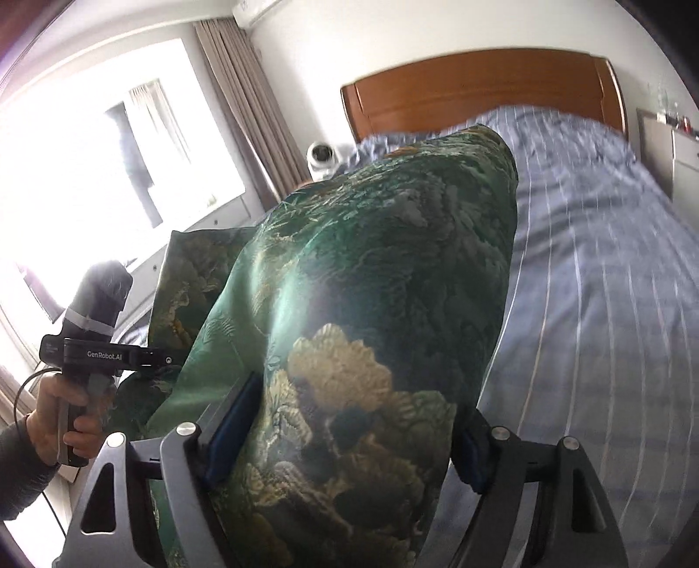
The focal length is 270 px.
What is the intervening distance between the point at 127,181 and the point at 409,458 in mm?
2601

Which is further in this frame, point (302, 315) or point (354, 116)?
point (354, 116)

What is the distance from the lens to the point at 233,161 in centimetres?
164.9

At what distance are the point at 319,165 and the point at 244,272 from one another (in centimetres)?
178.3

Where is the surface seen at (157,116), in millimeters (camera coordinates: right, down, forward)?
(-1591, -1599, 1458)

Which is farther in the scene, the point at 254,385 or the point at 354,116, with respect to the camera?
the point at 354,116

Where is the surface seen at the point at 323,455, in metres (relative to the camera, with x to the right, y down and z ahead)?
(-0.005, 0.037, 0.058)

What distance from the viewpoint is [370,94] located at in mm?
1208

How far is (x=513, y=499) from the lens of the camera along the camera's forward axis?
39mm

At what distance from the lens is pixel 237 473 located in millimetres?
65

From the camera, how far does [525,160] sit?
2.221 feet

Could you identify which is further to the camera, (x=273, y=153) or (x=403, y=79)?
(x=273, y=153)

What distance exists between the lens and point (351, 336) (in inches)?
2.67

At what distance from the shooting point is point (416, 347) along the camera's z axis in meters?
0.067

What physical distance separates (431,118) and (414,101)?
136 millimetres

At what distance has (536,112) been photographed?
67.5 cm

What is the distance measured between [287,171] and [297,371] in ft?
6.874
